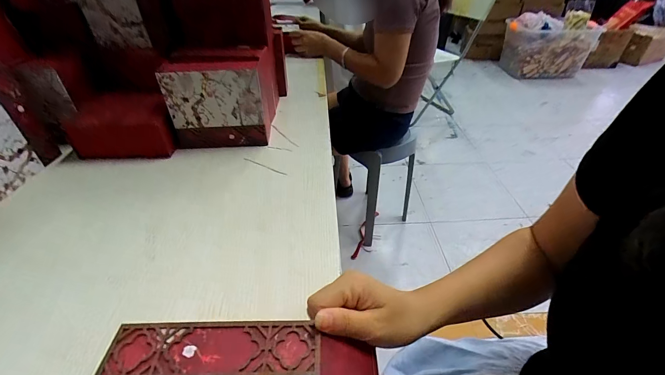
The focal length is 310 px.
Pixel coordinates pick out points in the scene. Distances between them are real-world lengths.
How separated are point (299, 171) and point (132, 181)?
23.9 cm

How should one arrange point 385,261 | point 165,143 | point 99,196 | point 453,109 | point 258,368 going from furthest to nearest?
point 453,109
point 385,261
point 165,143
point 99,196
point 258,368

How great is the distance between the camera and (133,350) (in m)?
0.217

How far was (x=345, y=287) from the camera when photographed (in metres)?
0.247

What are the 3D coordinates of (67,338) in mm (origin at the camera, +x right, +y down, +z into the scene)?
(-242, 138, 285)

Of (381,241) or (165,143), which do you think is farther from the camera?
(381,241)

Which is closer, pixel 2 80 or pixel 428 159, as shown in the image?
pixel 2 80

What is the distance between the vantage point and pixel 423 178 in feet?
5.282

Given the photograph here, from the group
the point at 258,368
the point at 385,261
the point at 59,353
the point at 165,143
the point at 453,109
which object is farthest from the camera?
the point at 453,109

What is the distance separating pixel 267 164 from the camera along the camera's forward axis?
0.498 metres

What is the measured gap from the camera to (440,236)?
1.352 m

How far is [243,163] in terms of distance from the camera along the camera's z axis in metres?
0.497

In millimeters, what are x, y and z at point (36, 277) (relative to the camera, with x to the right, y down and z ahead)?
(-317, 96, 335)

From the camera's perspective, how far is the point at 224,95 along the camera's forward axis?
1.591 ft

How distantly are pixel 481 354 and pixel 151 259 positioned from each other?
16.02 inches

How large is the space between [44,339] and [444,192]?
1.512 m

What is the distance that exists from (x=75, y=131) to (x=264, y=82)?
324 millimetres

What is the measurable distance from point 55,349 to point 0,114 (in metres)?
0.357

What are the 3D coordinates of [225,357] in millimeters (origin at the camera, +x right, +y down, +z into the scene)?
(-73, 116, 213)

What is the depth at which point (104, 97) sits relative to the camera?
19.97 inches

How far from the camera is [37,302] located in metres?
0.309

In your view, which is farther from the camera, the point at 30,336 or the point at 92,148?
the point at 92,148

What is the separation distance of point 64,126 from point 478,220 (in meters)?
1.434
